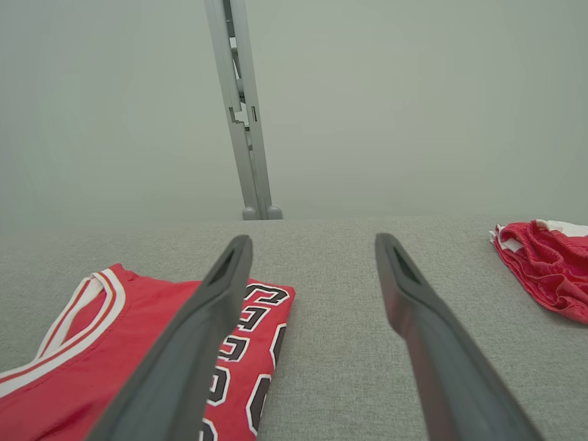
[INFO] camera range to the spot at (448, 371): 6.3cm
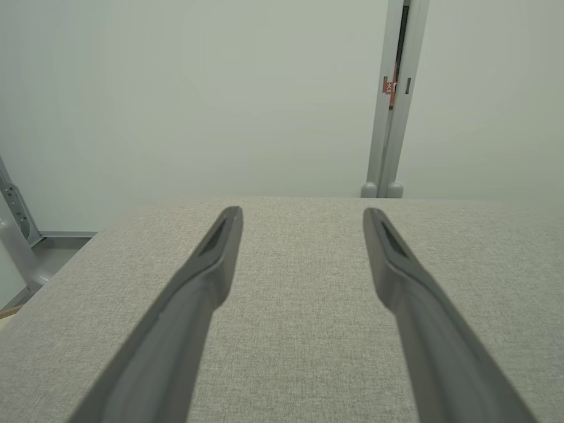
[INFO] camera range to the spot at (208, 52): 64.3cm
